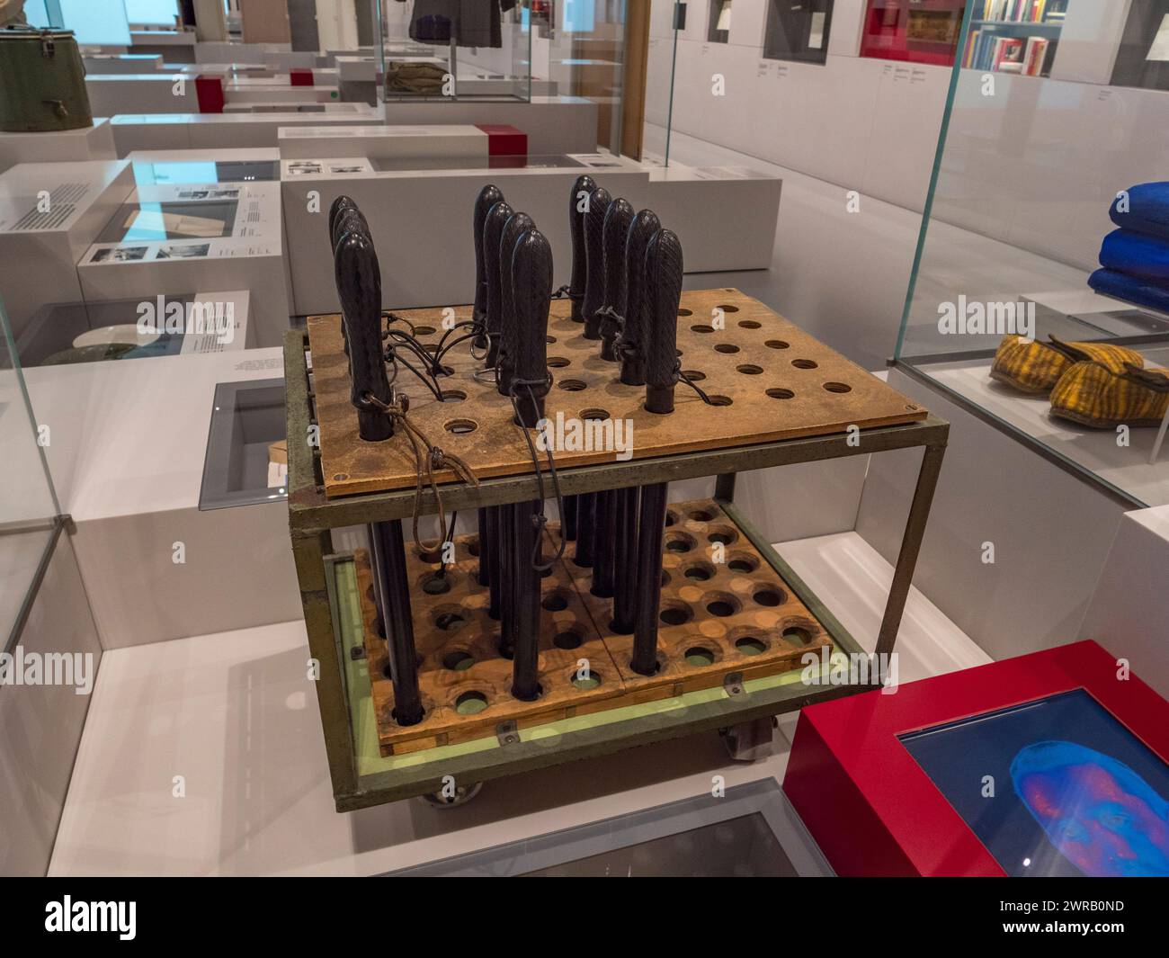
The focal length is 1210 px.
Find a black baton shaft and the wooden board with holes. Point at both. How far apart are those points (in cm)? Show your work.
Black baton shaft: at (397, 618), depth: about 109.2 cm
Wooden board with holes: at (589, 388), depth: about 111.0 cm
Gap in the image plane: about 27.1 cm
Depth gap = 111.0 - 109.2 = 1.8 cm
Straight-line distance = sqrt(gap in the image plane^2 + depth gap^2) = sqrt(27.1^2 + 1.8^2) = 27.2 cm
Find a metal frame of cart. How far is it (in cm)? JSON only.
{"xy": [574, 481], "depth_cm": 100.1}
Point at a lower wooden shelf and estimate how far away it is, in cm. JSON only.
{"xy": [581, 637], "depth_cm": 124.7}
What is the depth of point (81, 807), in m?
1.184
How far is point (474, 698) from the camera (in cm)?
117.3
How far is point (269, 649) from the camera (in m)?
1.394
